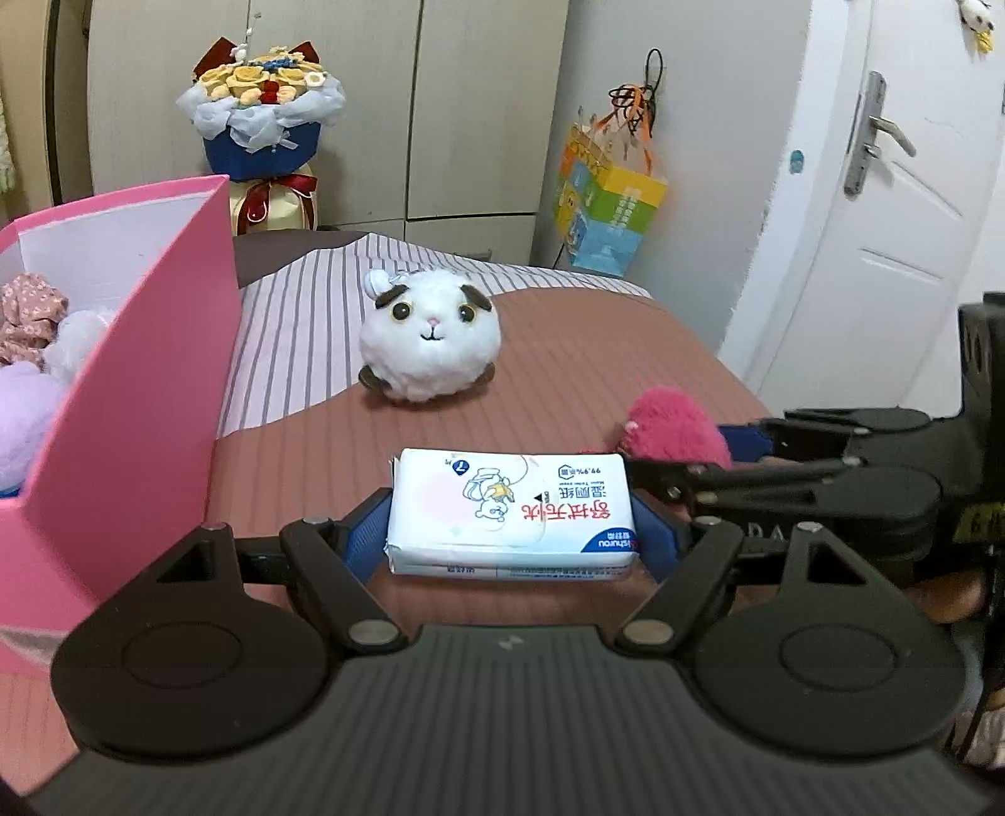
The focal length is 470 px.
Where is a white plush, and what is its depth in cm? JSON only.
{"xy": [427, 355], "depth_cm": 22.4}
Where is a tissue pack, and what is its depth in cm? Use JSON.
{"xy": [507, 516], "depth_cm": 13.7}
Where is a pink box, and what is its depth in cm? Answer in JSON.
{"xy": [117, 486], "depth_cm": 9.5}
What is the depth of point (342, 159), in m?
0.843
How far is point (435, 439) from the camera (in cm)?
24.3
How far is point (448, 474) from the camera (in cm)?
14.8
